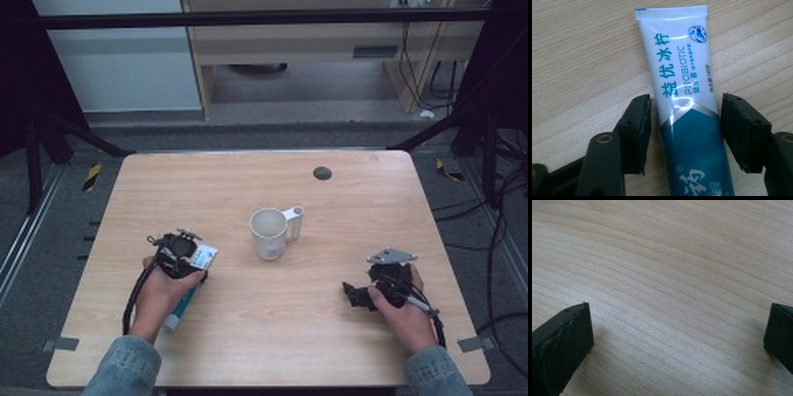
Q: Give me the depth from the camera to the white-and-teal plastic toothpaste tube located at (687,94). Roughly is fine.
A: The depth of the white-and-teal plastic toothpaste tube located at (687,94) is 9 centimetres.
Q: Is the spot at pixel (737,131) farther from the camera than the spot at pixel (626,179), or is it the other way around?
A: When the spot at pixel (737,131) and the spot at pixel (626,179) are compared by camera distance, the farther is the spot at pixel (626,179).
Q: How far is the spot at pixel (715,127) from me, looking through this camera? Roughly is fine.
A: The spot at pixel (715,127) sits 9 centimetres from the camera.
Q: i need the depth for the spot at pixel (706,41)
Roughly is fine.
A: From the viewpoint of this photo, the spot at pixel (706,41) is 11 centimetres away.
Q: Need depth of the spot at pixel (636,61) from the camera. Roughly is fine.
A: The spot at pixel (636,61) sits 12 centimetres from the camera.
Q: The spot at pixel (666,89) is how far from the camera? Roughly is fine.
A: Seen from the camera, the spot at pixel (666,89) lies at a depth of 9 centimetres.
